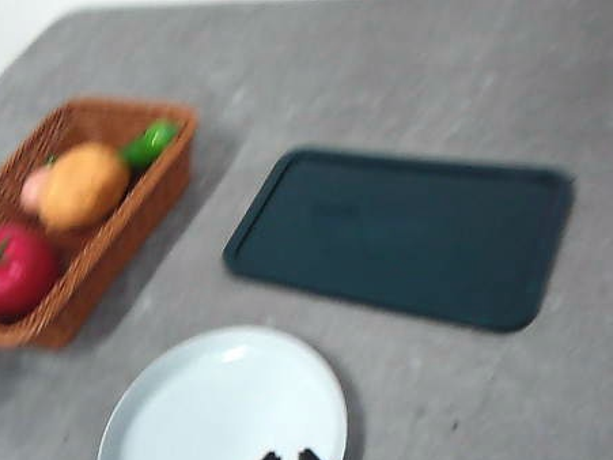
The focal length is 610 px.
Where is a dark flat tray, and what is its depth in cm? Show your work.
Location: (405, 237)
Opposite edges: (255, 195), (555, 257)
Size in the image = sqrt((555 - 255)^2 + (257 - 195)^2) = 306 px
True size ≈ 26.9 cm
Distance from the camera = focal length * true size / size in the image = 610 * 26.9 / 306 = 53.6 cm
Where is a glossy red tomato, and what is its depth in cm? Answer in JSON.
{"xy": [8, 268], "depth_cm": 53.3}
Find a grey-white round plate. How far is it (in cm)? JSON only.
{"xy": [223, 434], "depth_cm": 44.9}
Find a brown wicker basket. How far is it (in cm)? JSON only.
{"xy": [101, 259], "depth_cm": 54.3}
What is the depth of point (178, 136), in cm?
57.5
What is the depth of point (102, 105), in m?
0.640
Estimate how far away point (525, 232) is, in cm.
47.6
